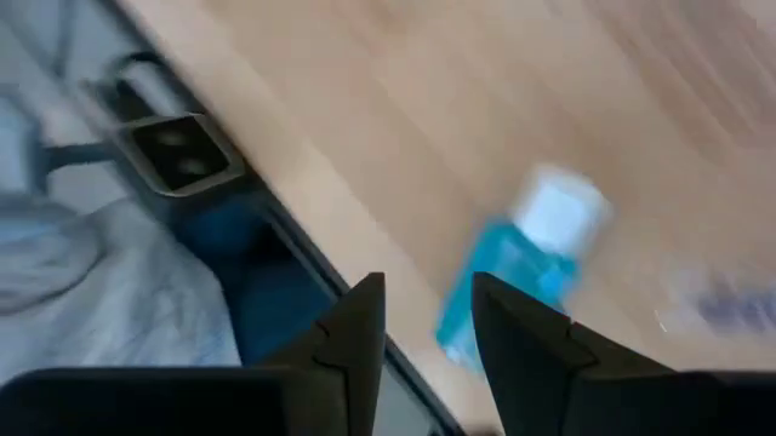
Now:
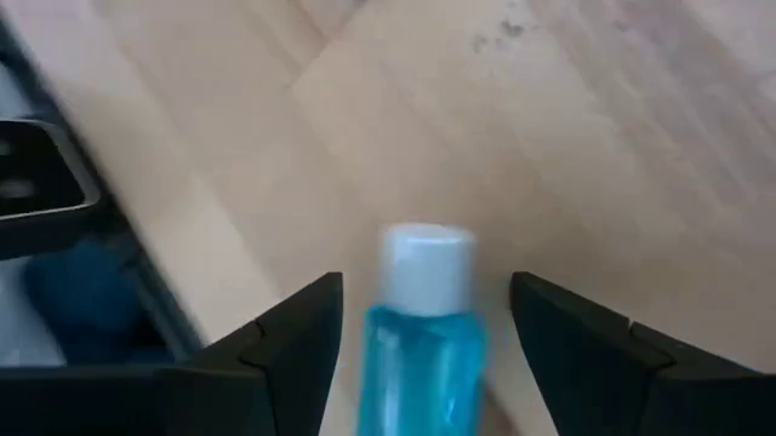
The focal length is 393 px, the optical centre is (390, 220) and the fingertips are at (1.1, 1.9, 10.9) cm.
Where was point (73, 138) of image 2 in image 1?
[211, 118]
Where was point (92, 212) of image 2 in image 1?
[239, 177]
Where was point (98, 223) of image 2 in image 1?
[242, 184]
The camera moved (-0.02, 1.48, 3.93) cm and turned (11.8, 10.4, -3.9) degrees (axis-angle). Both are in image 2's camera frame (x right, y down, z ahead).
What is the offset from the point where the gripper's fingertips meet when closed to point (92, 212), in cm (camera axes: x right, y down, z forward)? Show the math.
In image 1: (239, 177)
Lens distortion: small
Corrected for the turn = (239, 177) rotated by (-11.8, -10.4, 3.9) degrees = (152, 244)
Parallax in x = 152 - 92 = 60 px
Pixels from centre = 152 - 390 = -238 px
Depth = (focal length · move right - pixels from centre · move ahead) / parallax = (393 · (-0.02) - (-238) · 3.93) / 60 = (-7.86 - (-935.34)) / 60 = 927.48 / 60 = 15.5 cm
Right of the camera = (x - centre x) · depth / focal length = (92 - 390) · 15.5 / 393 = -11.8 cm
Down from the camera = (y - centre y) · depth / focal length = (212 - 220) · 15.5 / 393 = -0.3 cm
Offset = (right, down, depth) - fingertips = (-11.8, -0.3, 15.5) - (1.1, 1.9, 10.9) = (-12.9, -2.2, 4.6) cm
Between the fingers? no
